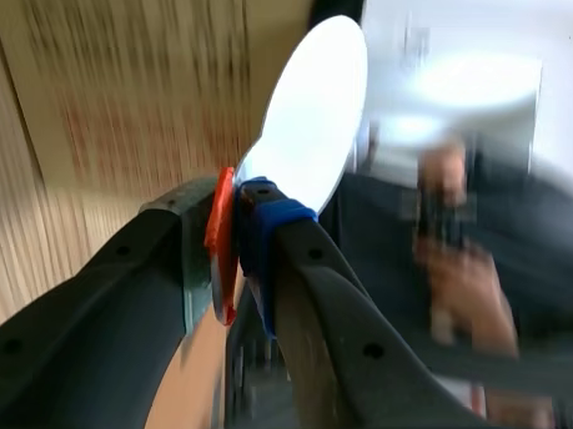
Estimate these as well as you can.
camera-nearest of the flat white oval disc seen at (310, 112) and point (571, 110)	the flat white oval disc seen at (310, 112)
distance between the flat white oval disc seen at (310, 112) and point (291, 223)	8.1 centimetres
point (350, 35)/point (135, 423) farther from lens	point (350, 35)
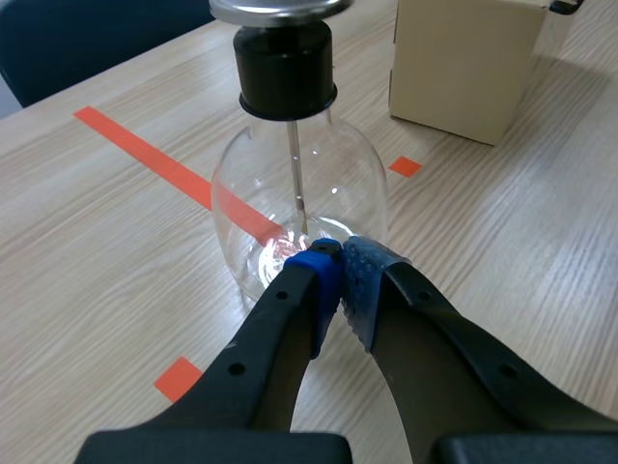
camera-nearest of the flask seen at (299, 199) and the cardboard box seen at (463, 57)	the flask
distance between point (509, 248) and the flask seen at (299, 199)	14.8 centimetres
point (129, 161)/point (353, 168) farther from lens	point (129, 161)
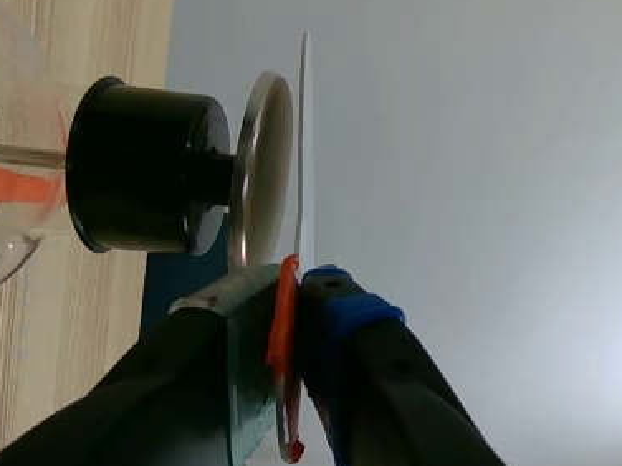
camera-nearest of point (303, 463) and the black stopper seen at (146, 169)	the black stopper seen at (146, 169)
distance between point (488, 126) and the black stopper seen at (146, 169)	114.5 centimetres
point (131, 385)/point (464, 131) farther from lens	point (464, 131)
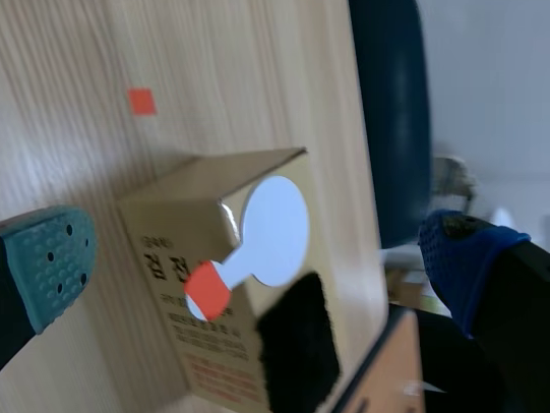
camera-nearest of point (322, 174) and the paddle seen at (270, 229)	the paddle seen at (270, 229)
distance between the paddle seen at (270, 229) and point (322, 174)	26.4 centimetres
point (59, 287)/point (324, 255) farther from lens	point (324, 255)
